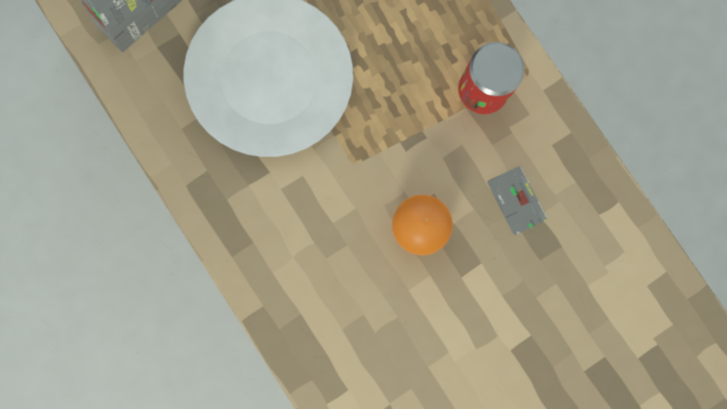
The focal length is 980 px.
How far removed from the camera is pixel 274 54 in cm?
139.6

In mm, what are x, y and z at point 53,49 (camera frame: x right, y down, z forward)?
(-705, -351, 2225)

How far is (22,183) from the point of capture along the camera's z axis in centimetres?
217.4

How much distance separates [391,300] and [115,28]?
52.3cm

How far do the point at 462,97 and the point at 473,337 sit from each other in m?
0.34

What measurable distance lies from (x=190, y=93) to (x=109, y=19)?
15.8 centimetres

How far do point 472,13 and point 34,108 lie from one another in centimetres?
118.9

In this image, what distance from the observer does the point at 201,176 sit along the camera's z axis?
136.8 centimetres

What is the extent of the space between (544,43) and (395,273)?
1.11 m

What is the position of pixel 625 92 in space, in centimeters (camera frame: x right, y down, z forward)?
(61.0, -26.2, 228.5)

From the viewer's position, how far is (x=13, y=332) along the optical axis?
2124 millimetres

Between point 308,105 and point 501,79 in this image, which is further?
point 308,105

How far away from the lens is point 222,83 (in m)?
1.39

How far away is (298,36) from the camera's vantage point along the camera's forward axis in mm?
1401

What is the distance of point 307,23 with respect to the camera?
1.40 meters

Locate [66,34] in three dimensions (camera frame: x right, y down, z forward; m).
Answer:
(-0.420, -0.241, 1.389)

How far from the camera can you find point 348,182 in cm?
137.8

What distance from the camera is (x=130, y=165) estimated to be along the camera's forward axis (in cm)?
219.4

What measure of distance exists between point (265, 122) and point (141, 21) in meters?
0.22

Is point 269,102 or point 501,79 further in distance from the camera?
point 269,102
